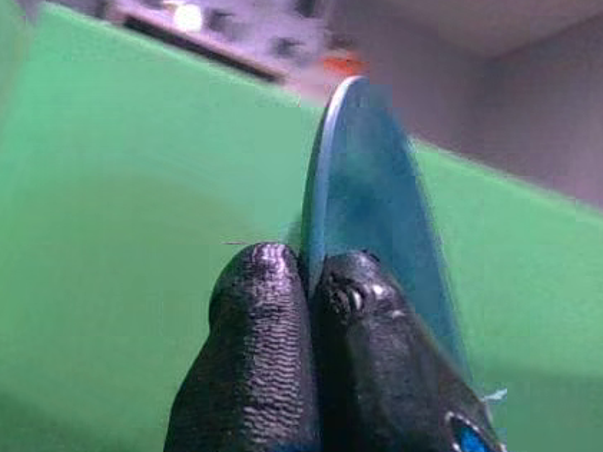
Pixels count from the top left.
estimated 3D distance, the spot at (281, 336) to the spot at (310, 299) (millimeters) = 17
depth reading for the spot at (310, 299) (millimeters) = 85
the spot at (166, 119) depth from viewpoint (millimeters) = 396
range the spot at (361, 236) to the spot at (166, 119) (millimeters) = 235
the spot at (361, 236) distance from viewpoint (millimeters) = 206
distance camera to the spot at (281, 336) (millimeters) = 68
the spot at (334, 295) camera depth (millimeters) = 79
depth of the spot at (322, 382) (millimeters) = 72
